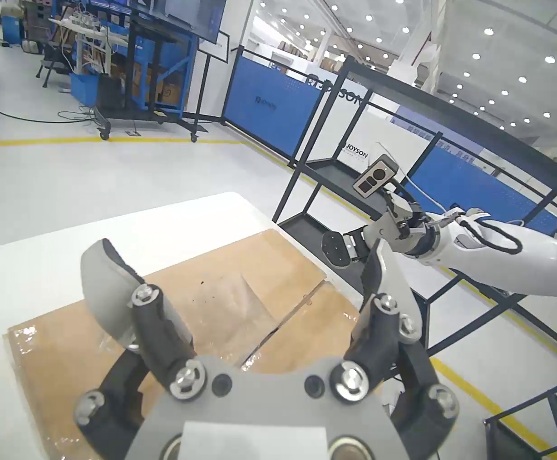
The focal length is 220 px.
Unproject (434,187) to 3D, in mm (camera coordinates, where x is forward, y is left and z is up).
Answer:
(2466, -1768, 481)

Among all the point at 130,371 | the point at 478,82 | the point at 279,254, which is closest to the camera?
the point at 130,371

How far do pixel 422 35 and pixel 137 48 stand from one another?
4233 millimetres

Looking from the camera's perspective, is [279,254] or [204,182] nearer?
[279,254]

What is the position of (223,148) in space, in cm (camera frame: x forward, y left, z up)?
(283.4, 73.1, 107.6)

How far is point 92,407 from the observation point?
0.06 metres

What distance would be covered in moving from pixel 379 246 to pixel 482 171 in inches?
118.53

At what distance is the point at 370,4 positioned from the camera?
364.7 centimetres

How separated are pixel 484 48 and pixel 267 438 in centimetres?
577.3

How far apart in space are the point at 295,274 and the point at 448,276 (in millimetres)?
2874

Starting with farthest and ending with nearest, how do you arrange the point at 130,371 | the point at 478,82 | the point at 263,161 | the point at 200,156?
1. the point at 478,82
2. the point at 263,161
3. the point at 200,156
4. the point at 130,371

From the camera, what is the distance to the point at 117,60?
7.222 ft

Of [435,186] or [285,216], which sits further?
[435,186]

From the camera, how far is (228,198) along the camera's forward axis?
688 mm

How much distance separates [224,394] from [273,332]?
0.17 meters

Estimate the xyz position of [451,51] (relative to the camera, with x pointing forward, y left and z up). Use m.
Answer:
(3.776, -3.182, 3.268)

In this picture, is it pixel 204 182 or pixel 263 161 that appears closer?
pixel 204 182

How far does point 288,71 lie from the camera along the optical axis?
9.837 feet

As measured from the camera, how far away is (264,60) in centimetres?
307.0

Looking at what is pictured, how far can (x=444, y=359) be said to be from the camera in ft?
4.58

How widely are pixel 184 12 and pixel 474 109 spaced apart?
5.63m

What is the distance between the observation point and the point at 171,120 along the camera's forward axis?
8.464ft

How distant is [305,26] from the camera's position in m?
4.28
